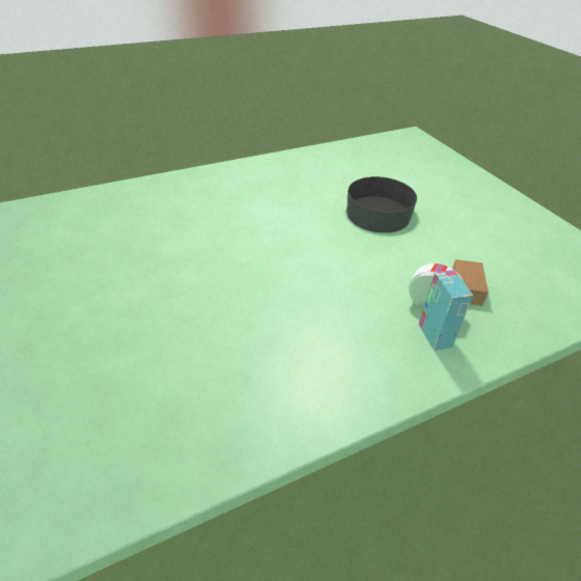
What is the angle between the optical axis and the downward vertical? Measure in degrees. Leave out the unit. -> 48
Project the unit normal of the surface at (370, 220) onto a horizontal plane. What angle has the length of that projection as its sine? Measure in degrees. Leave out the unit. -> 85
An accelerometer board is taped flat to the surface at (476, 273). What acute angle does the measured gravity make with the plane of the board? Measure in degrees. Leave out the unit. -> 90
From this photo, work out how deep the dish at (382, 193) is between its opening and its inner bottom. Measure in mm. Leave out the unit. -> 47
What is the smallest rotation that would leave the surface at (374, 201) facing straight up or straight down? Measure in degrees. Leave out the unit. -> 1
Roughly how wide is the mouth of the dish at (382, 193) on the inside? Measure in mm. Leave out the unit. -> 140
